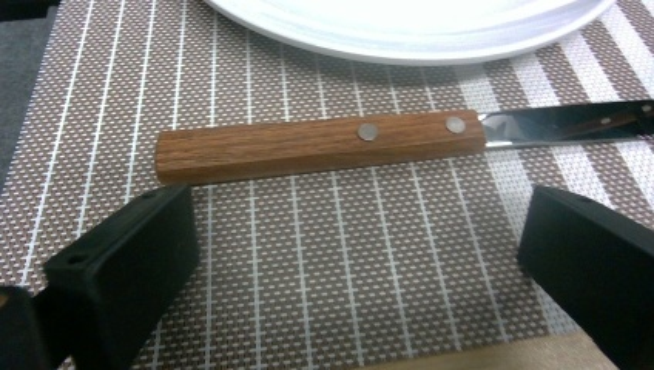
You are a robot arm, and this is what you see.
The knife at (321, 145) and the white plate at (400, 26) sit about 6.5 centimeters from each other.
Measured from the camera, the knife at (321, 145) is 9.7 centimeters away.
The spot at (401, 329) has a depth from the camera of 8.7 centimeters.
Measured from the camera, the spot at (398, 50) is 10.5 centimeters away.
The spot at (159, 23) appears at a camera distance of 13.3 centimeters.
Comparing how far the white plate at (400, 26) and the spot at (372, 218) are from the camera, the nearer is the spot at (372, 218).
